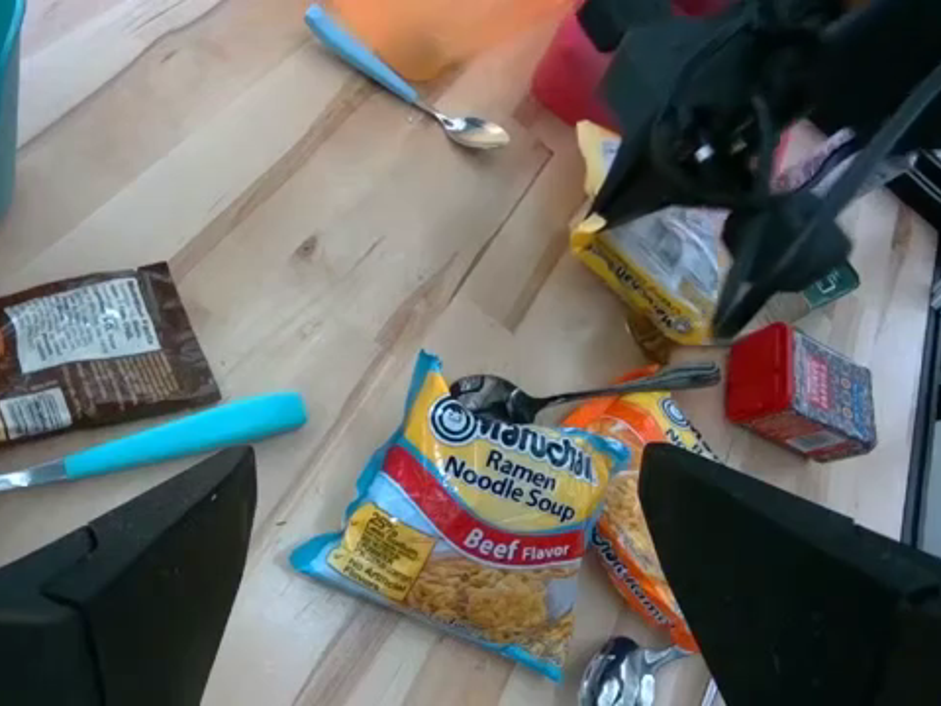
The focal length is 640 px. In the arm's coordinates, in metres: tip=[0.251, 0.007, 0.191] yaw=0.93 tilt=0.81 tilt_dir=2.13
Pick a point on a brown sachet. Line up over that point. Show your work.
Brown sachet: at (46, 353)
Spot straight below the gripper: (254, 563)
Offset right in the picture ~ -0.099 m
Offset up in the picture ~ 0.082 m
Picture right, in the arm's axes = (cos(yaw), sin(yaw)) = (cos(0.93), sin(0.93)) = (0.598, 0.802)
Picture up, in the arm's axes = (-sin(yaw), cos(yaw)) = (-0.802, 0.598)
Move = offset right * picture right + offset up * picture up = -0.099 * (0.598, 0.802) + 0.082 * (-0.802, 0.598) = (-0.125, -0.030) m
Target = tip + move = (0.251, 0.007) + (-0.125, -0.030) = (0.126, -0.023) m
Length of the move = sqrt((-0.125)**2 + (-0.030)**2) = 0.129 m
Lined up before the move (within 0.02 m)? 0.129 >= 0.02, so no
